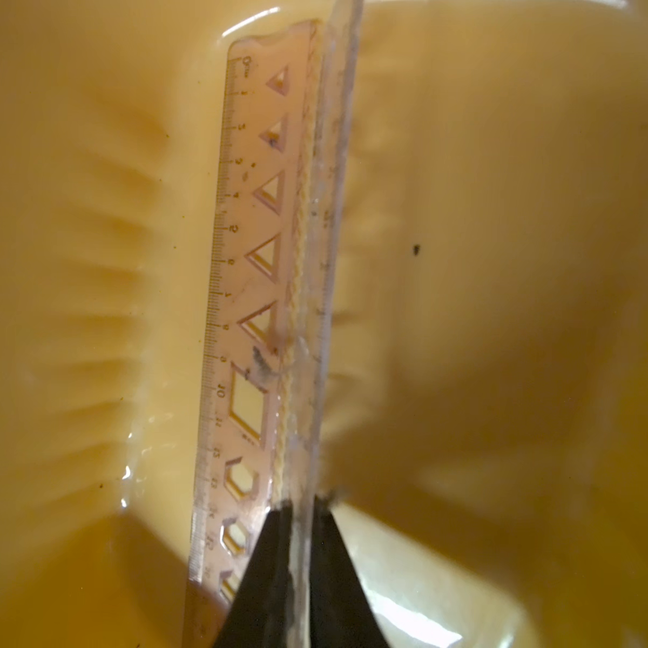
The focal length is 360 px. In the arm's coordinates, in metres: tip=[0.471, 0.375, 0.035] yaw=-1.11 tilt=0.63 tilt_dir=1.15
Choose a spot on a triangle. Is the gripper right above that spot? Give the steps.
Triangle: pixel (269, 194)
Spot straight below the gripper: (294, 529)
Offset right in the picture: about -0.012 m
Offset up in the picture: about 0.085 m
Picture right, in the arm's axes = (cos(yaw), sin(yaw)) = (cos(-1.11), sin(-1.11)) = (0.445, -0.896)
Picture up, in the arm's axes = (-sin(yaw), cos(yaw)) = (0.896, 0.445)
Move = offset right * picture right + offset up * picture up = -0.012 * (0.445, -0.896) + 0.085 * (0.896, 0.445) = (0.071, 0.049) m
Target = tip + move = (0.471, 0.375) + (0.071, 0.049) = (0.542, 0.424) m
Length of the move = sqrt(0.071^2 + 0.049^2) = 0.086 m
Lined up (within 0.02 m)? 0.086 >= 0.02, so no
